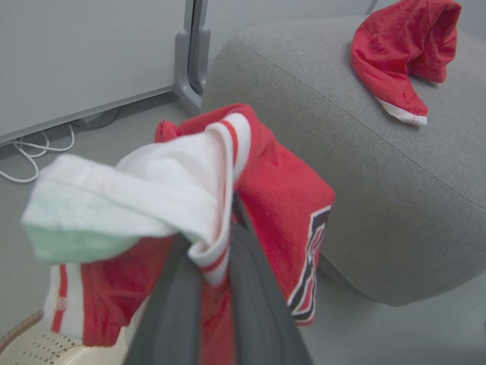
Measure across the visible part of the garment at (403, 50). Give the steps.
Real span ≈ 14.5 cm
Endpoints: (355, 31), (445, 68)
Span in the image = sqrt((445 - 355)^2 + (68 - 31)^2) = 97 px
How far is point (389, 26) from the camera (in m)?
0.356
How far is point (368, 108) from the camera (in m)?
0.334
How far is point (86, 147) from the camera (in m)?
0.652
